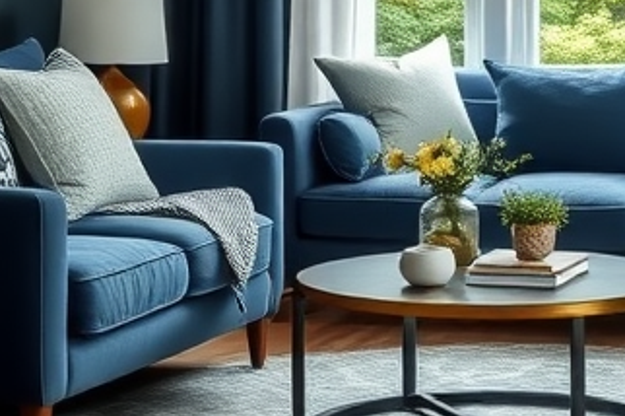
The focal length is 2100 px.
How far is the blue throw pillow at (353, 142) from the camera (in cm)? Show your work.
Opposite edges: (349, 112), (349, 183)
Real span ≈ 22.8 cm
Span in the image = 183 - 112 = 71 px
Distance from the camera = focal length · real span / span in the image = 2100 · 22.8 / 71 = 674.4 cm
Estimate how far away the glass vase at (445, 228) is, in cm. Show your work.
Opposite edges: (460, 196), (460, 269)
Real span ≈ 17.2 cm
Span in the image = 269 - 196 = 73 px
Distance from the camera = focal length · real span / span in the image = 2100 · 17.2 / 73 = 494.8 cm
